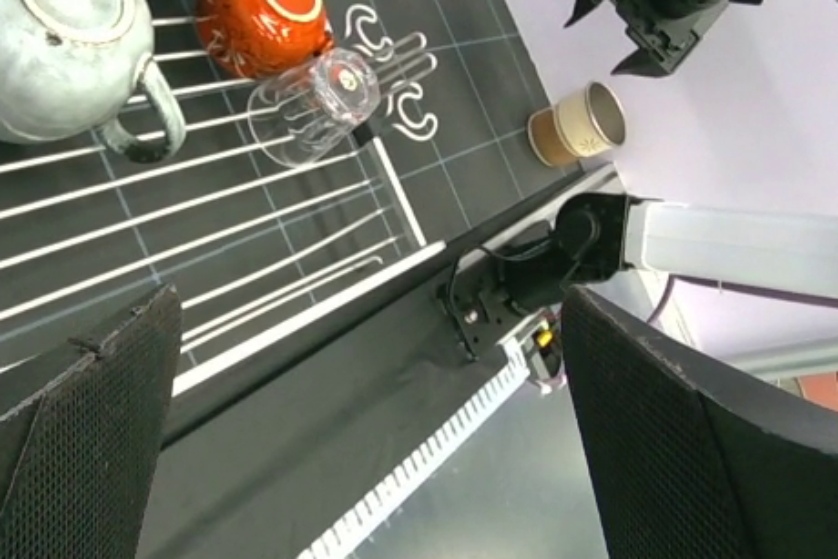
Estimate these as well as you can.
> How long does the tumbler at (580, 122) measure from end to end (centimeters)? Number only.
10.8
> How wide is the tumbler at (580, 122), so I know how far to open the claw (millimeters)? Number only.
70
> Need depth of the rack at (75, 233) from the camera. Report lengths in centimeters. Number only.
41.6
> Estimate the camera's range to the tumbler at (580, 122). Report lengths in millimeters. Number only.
748
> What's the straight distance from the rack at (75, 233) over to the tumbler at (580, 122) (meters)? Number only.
0.519
